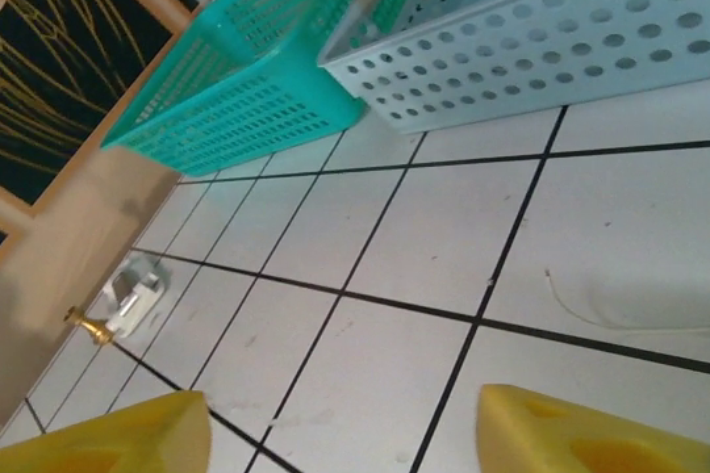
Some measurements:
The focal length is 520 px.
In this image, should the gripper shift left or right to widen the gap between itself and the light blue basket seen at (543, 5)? left
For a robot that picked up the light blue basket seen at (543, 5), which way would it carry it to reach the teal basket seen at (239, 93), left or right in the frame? left
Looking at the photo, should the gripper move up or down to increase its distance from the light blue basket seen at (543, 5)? down
